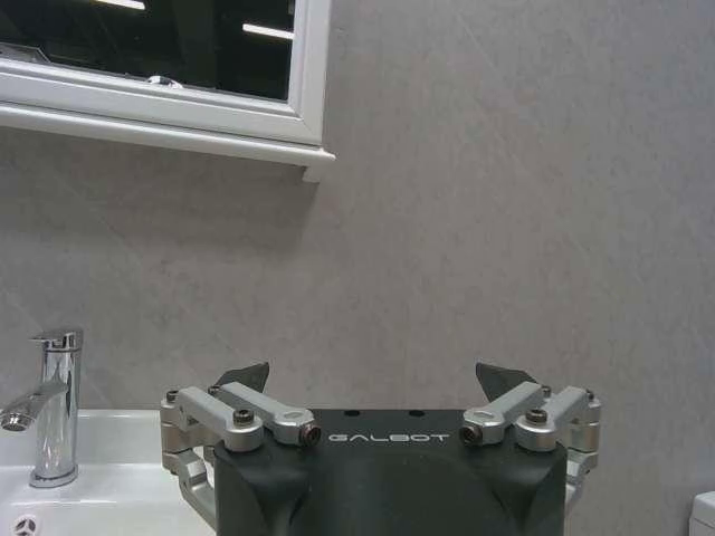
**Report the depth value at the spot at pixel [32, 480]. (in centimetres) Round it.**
Approx. 53 cm.

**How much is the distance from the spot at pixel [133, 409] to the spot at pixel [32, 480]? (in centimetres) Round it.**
Approx. 14 cm.

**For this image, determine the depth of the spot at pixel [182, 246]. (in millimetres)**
Approx. 652 mm.

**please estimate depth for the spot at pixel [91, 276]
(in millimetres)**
Approx. 623 mm.

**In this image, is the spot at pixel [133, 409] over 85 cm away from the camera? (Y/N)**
N.

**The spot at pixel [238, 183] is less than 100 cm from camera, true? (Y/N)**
Y.

